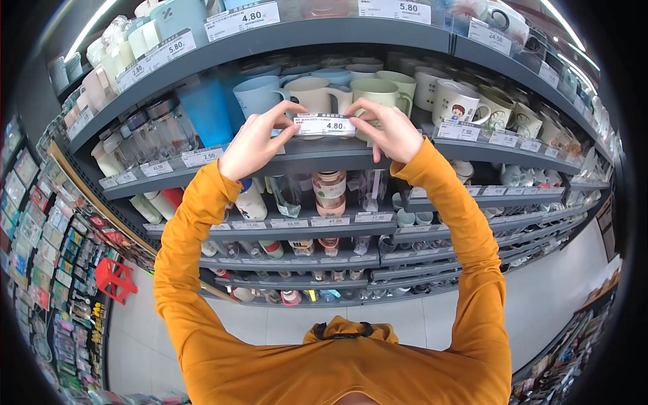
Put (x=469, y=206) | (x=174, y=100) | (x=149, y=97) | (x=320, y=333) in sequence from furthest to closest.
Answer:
1. (x=320, y=333)
2. (x=149, y=97)
3. (x=174, y=100)
4. (x=469, y=206)

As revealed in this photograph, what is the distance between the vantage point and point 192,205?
243 mm

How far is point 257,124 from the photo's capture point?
25.3 cm

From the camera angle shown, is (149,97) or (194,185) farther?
(149,97)

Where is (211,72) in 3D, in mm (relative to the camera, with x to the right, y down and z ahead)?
(-240, -320, 373)

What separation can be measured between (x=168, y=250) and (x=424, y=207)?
52.4 centimetres

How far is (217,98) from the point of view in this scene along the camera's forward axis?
31.4 cm

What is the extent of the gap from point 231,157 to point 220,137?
5.44 inches

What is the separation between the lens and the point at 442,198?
10.44 inches

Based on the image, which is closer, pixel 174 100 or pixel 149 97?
pixel 174 100

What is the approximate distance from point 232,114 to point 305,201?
323 mm

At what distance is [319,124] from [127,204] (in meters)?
0.703

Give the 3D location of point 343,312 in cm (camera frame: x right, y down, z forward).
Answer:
(22.8, 77.2, 136.5)

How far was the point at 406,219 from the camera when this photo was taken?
58.6 centimetres

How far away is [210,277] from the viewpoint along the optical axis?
1072 millimetres

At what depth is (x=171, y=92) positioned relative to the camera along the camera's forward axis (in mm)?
318

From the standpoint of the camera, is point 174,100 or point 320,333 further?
point 320,333

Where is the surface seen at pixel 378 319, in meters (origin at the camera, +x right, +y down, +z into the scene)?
(0.523, 0.892, 1.412)

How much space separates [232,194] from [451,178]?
0.985ft

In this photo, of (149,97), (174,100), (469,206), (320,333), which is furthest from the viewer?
(320,333)

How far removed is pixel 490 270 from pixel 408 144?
0.813 feet

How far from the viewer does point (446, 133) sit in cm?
30.0

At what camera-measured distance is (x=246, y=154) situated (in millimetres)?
253
